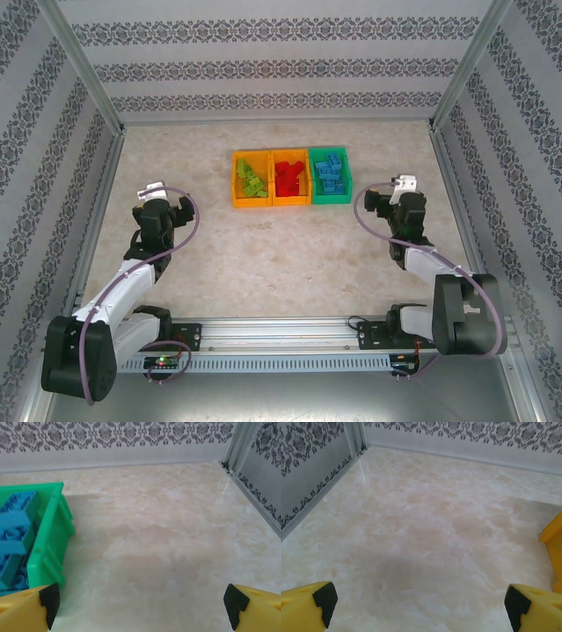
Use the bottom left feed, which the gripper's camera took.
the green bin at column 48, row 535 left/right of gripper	left
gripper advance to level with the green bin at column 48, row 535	96 mm
